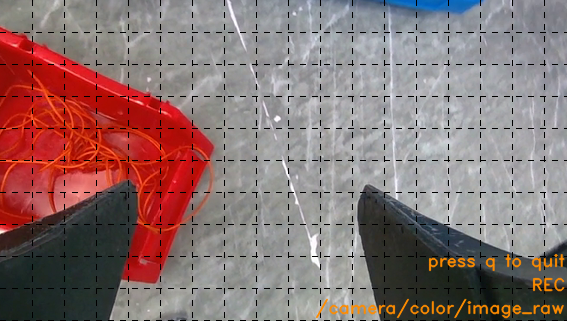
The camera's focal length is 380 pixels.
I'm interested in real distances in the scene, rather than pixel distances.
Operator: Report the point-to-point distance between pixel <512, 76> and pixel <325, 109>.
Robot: 29.9 centimetres.
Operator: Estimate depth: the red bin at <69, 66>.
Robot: 23.9 centimetres.
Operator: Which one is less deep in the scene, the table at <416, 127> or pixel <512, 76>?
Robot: The table at <416, 127>.
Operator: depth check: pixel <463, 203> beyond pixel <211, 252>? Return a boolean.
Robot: True
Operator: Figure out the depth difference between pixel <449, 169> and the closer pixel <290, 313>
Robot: 9.9 centimetres.
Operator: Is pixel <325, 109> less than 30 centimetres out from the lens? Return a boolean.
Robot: False
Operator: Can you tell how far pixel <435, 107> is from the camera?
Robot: 45.9 centimetres.
